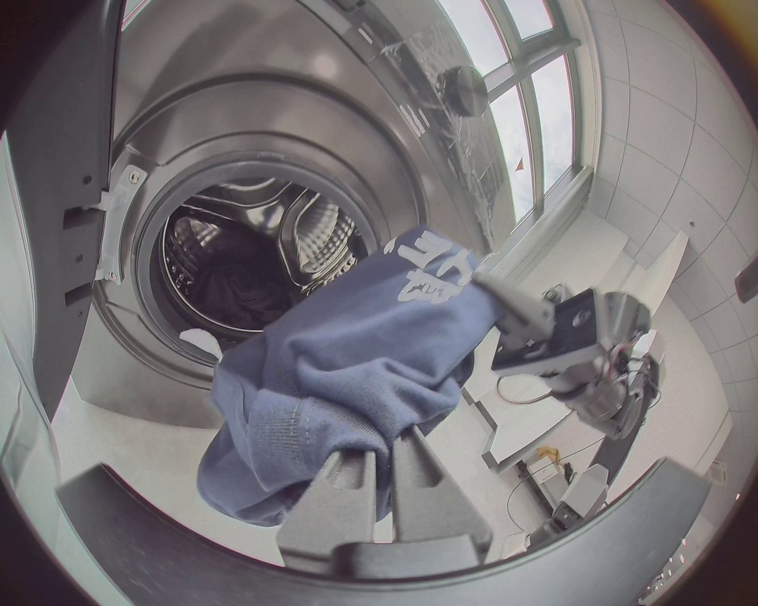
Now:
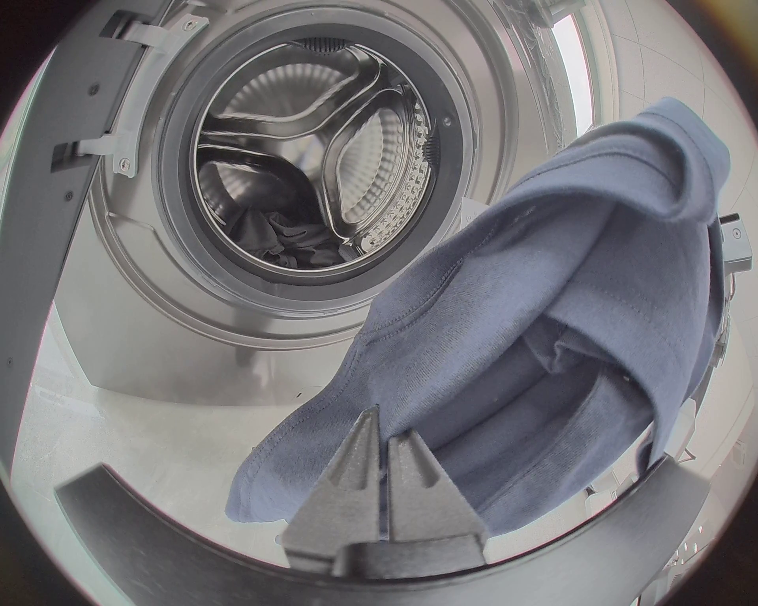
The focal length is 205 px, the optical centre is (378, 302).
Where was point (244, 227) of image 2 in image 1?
[208, 289]
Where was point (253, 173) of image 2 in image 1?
[221, 231]
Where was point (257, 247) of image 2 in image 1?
[218, 308]
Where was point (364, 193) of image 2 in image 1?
[320, 249]
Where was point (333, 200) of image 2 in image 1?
[290, 256]
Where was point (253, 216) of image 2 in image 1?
[216, 279]
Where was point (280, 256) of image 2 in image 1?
[237, 313]
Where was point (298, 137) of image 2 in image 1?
[257, 206]
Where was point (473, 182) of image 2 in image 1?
hidden
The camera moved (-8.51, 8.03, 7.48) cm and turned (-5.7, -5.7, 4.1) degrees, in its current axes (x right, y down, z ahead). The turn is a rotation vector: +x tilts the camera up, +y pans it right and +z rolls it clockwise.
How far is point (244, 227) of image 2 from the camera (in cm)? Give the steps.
Match in image 1: (208, 289)
Lens distortion: too large to triangulate
Depth ≈ 27.3 cm
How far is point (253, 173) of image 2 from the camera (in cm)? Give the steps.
Match in image 1: (221, 231)
Lens distortion: too large to triangulate
Depth ≈ 32.9 cm
